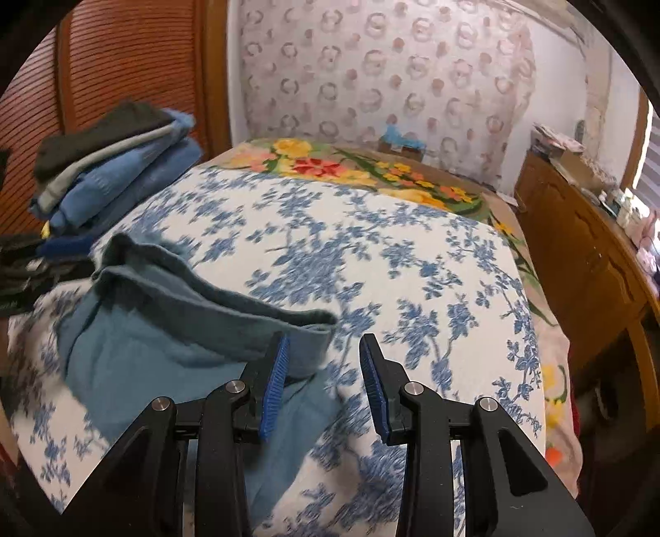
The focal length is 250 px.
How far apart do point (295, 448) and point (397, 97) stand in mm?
2019

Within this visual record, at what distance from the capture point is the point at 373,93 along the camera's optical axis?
1.511m

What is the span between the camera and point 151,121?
25.7 centimetres

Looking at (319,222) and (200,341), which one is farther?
(319,222)

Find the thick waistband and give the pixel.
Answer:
(215, 289)

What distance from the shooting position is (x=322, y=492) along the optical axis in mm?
102

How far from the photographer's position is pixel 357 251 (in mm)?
239

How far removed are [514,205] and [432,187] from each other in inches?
44.26

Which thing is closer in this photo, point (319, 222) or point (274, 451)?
point (274, 451)

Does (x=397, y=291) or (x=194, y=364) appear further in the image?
(x=397, y=291)

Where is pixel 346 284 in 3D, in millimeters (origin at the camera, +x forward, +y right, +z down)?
(210, 19, 9)

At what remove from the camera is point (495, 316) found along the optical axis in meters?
0.190

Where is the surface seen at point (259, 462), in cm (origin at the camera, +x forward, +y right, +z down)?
(10.3, -3.3, 9.9)

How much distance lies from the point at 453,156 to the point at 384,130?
0.561 m

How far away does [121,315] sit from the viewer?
151 millimetres

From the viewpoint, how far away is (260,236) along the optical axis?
24.8 centimetres

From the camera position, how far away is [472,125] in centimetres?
138.1

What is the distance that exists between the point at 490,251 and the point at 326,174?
0.871m
